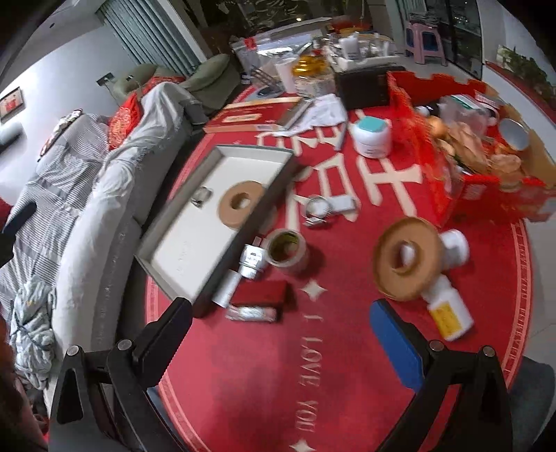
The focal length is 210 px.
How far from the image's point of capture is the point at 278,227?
0.297m

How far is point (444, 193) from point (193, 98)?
1674mm

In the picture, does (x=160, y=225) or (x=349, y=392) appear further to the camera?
(x=160, y=225)

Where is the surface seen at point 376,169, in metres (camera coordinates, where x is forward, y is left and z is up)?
(0.284, -0.144, 0.102)

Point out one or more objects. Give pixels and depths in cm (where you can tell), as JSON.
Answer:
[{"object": "small metal clamp", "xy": [201, 195], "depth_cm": 38.8}, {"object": "white tray", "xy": [222, 155], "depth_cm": 43.6}, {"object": "tape roll", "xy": [286, 249], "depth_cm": 26.6}, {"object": "larger cardboard ring", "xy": [406, 259]}, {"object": "red box", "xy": [250, 115], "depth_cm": 46.5}, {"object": "red tablecloth", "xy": [347, 365], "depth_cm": 18.4}]

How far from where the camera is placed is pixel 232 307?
25.1 cm

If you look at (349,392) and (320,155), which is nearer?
(349,392)

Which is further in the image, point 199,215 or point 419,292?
point 199,215

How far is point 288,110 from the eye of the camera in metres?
0.413

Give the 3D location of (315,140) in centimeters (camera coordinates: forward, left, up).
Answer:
(36.1, -6.5, 17.8)

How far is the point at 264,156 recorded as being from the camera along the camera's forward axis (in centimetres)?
36.8

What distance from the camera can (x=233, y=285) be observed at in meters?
0.266

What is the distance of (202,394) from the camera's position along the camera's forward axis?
0.214 meters

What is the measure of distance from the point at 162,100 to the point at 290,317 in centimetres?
153.4

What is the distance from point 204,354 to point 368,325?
0.684ft

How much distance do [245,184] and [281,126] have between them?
0.551ft

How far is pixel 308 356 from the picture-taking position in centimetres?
20.3

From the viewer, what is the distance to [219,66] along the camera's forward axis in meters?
1.484
